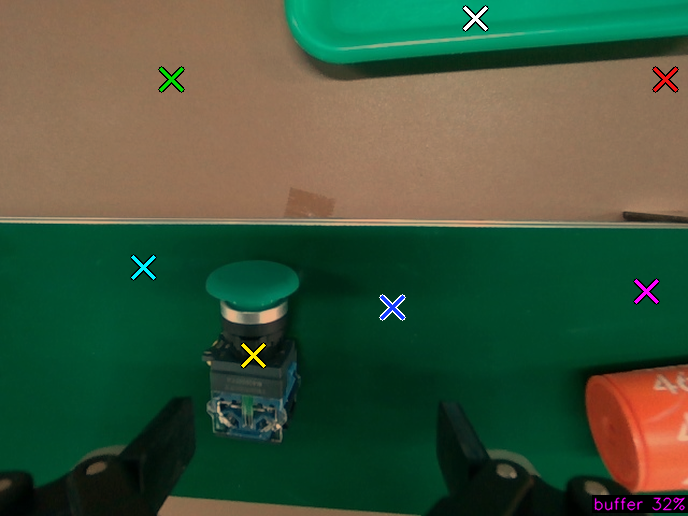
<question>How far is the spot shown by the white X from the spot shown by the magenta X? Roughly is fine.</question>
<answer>17 cm</answer>
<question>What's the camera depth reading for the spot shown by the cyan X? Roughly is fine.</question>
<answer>20 cm</answer>
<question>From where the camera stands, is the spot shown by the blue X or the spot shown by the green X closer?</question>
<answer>the spot shown by the blue X</answer>
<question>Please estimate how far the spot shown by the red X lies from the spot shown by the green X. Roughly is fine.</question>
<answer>28 cm</answer>
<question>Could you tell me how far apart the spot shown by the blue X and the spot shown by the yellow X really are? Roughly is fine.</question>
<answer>7 cm</answer>
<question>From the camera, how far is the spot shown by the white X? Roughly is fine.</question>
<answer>23 cm</answer>
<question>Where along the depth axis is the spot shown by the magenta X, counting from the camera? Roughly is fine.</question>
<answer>18 cm</answer>
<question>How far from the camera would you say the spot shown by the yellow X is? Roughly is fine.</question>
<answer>17 cm</answer>
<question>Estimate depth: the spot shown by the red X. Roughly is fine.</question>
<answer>23 cm</answer>
